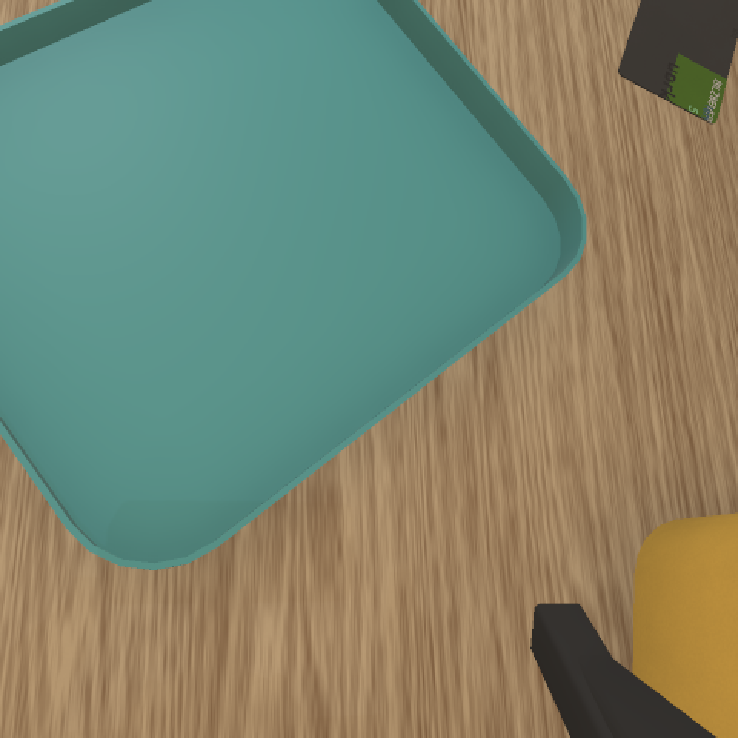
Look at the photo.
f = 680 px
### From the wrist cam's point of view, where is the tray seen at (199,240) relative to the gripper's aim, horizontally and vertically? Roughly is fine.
3 centimetres to the left, 5 centimetres up

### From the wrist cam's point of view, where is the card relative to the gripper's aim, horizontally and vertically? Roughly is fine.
19 centimetres to the right, 13 centimetres up

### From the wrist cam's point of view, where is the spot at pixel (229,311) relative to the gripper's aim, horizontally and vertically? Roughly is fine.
2 centimetres to the left, 2 centimetres up

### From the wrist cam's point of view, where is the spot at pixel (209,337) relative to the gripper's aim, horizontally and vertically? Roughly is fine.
3 centimetres to the left, 1 centimetre up

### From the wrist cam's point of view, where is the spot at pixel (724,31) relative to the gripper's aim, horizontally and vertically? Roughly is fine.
22 centimetres to the right, 14 centimetres up

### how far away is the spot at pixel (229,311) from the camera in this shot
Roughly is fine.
25 centimetres

